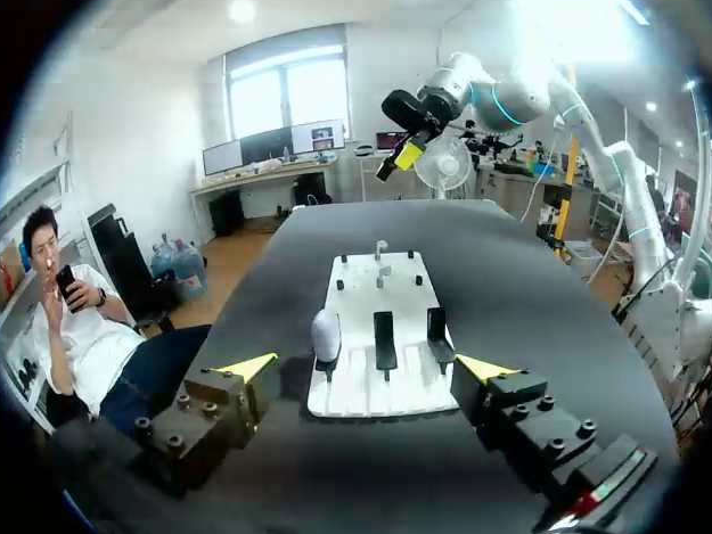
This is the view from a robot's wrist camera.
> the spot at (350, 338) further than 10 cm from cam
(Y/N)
Y
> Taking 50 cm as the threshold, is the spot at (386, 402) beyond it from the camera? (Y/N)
N
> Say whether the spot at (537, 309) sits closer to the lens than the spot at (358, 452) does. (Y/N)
N
